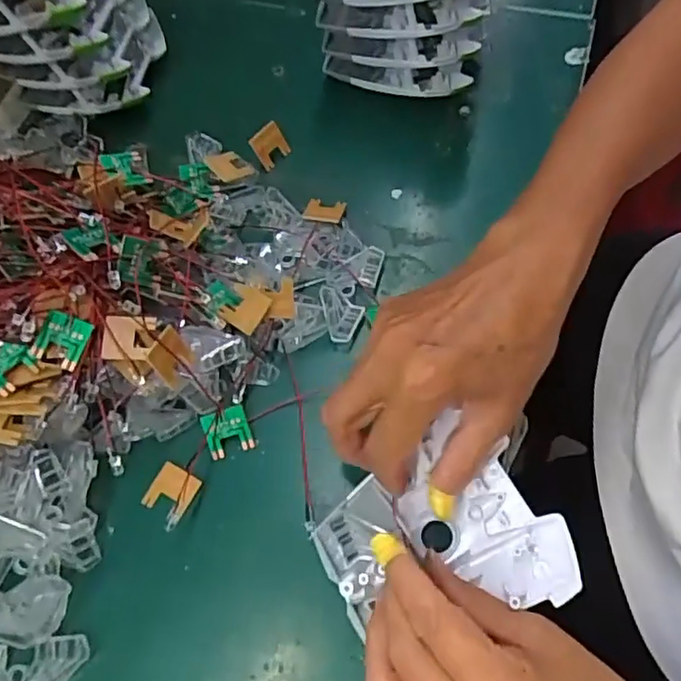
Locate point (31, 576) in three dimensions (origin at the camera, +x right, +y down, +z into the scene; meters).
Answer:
(-0.154, 0.118, 0.311)

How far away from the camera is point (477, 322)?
267 millimetres

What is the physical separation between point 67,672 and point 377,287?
263 millimetres

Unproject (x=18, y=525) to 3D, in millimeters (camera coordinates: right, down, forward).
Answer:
(-163, 93, 315)

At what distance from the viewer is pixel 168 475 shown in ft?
1.13

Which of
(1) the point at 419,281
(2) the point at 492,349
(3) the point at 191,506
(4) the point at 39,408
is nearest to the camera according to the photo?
(2) the point at 492,349

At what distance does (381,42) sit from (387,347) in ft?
0.81

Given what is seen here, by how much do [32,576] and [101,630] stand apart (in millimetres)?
44

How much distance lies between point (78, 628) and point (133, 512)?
6.0 centimetres

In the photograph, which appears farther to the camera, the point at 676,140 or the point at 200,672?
the point at 676,140

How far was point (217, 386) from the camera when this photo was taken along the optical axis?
0.37 meters

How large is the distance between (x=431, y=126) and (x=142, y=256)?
0.795 ft

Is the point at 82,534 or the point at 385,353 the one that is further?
the point at 82,534

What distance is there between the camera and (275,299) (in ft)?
1.18

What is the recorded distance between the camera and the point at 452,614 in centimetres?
24.7

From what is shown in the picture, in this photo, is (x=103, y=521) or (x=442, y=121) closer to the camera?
(x=103, y=521)

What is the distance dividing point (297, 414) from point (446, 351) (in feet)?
0.41

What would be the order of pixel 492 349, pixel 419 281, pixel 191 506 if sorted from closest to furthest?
pixel 492 349 → pixel 191 506 → pixel 419 281

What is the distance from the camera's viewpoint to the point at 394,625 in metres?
0.26

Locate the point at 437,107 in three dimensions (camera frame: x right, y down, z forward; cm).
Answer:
(7.1, -17.0, 43.8)

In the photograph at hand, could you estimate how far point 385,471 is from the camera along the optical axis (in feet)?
0.96

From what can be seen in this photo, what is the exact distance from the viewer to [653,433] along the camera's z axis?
410mm

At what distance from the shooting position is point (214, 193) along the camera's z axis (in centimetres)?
42.0
